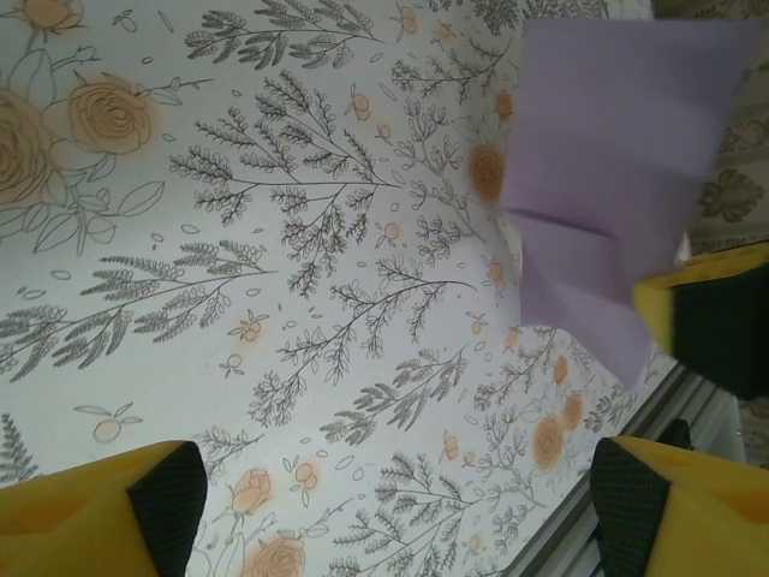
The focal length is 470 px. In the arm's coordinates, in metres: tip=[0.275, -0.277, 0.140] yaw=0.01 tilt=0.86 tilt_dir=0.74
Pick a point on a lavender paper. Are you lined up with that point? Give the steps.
Lavender paper: pixel (613, 155)
Going straight down, the gripper lands at: (196, 395)
Error right in the picture ≈ 0.166 m
Error up in the picture ≈ 0.108 m
Picture right, in the arm's axes = (cos(yaw), sin(yaw)) = (cos(0.01), sin(0.01)) = (1.000, 0.010)
Picture up, in the arm's axes = (-sin(yaw), cos(yaw)) = (-0.010, 1.000)
Move = error right × picture right + error up × picture up = 0.166 × (1.000, 0.010) + 0.108 × (-0.010, 1.000) = (0.165, 0.110) m
Target = tip + move = (0.275, -0.277) + (0.165, 0.110) = (0.440, -0.167) m
Length of the move = √(0.165² + 0.110²) = 0.198 m
Lined up (within 0.02 m)? 0.198 ≥ 0.02, so no
